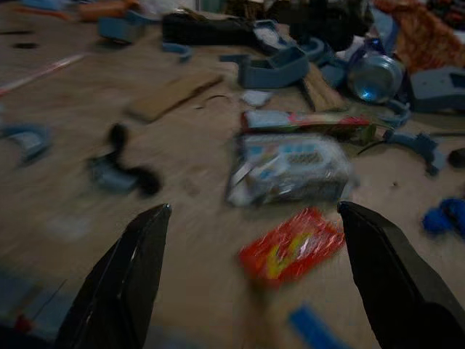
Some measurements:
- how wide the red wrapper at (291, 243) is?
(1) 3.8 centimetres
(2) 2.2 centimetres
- 1
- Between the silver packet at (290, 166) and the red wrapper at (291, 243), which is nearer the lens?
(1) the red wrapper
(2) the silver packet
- 1
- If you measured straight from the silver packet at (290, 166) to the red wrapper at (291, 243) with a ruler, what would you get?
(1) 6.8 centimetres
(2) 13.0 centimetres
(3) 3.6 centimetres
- 1
